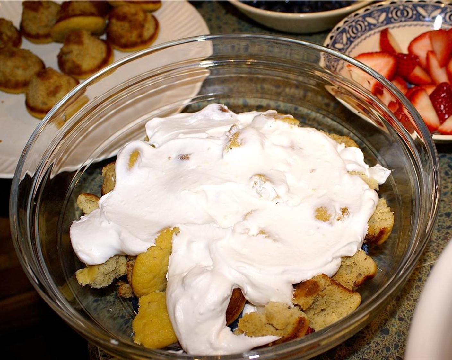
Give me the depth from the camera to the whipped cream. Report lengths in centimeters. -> Roughly 43.6 cm from the viewpoint.
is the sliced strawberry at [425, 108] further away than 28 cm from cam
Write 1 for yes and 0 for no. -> 1
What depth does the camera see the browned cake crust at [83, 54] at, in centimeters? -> That's 62.4 cm.
